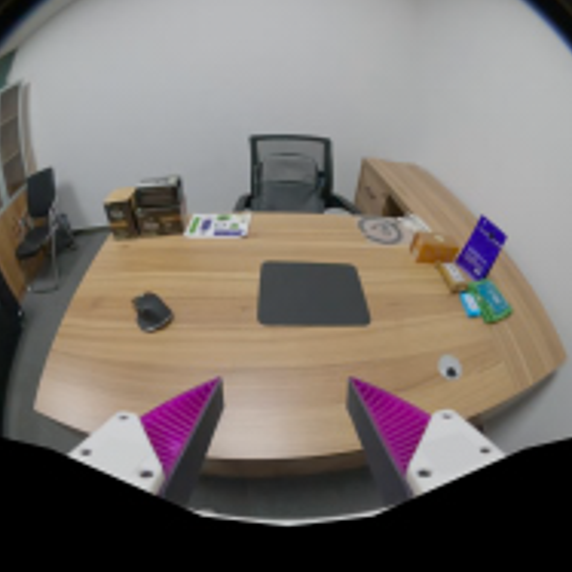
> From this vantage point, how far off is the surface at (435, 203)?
Measured from the camera, the surface at (435, 203) is 111.8 cm away.
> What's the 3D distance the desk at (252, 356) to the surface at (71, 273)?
Taking depth into account, the desk at (252, 356) and the surface at (71, 273) are 199.0 cm apart.
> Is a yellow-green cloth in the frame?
no
